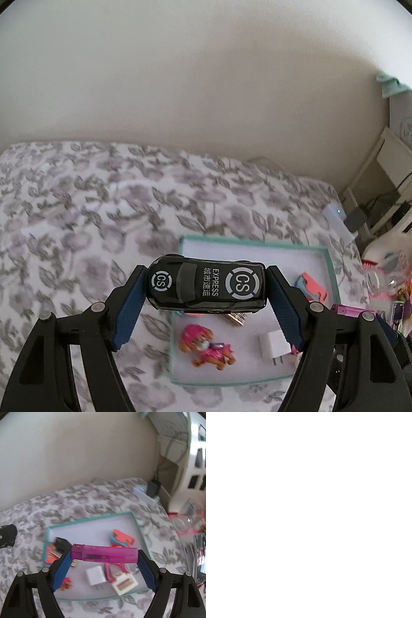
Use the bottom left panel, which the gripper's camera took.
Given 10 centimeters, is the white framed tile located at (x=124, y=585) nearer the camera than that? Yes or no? No.
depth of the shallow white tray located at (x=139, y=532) 26.3 centimeters.
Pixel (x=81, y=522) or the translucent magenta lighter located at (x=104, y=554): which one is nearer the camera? The translucent magenta lighter located at (x=104, y=554).
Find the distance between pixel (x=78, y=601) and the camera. 16.7 centimeters.
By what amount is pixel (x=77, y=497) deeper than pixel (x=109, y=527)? 12.5 centimeters.
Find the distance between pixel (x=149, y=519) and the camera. 31.7 centimeters.
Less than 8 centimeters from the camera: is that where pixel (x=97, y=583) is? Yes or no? No.
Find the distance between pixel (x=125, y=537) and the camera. 25.6 centimeters.
